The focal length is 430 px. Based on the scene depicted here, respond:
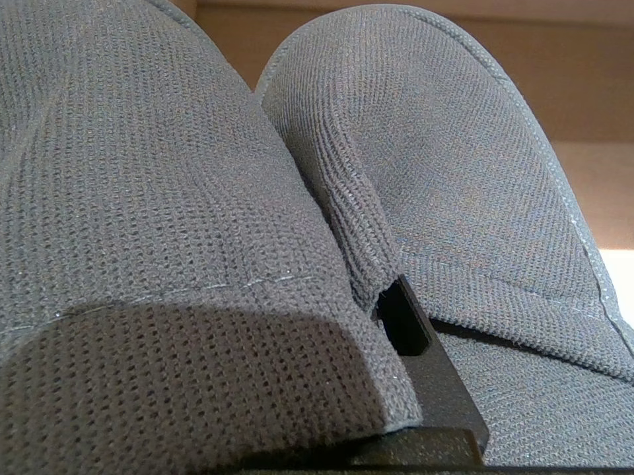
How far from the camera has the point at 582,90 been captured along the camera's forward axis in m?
0.98

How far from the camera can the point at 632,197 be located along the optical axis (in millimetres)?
890

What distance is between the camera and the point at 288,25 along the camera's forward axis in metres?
0.96

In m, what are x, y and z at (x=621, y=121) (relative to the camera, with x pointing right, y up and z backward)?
(0.677, 0.258, -0.956)

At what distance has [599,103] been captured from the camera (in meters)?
0.97

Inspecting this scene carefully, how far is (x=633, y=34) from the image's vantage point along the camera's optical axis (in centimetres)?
104.6

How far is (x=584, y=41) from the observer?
1.03 metres

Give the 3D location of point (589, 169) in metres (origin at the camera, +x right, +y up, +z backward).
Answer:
(0.575, 0.145, -0.907)

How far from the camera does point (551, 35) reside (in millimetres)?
1025

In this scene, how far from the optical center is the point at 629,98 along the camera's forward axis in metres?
0.98

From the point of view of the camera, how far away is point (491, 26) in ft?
3.35

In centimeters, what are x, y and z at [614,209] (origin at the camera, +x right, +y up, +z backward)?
(60.6, 5.7, -87.6)
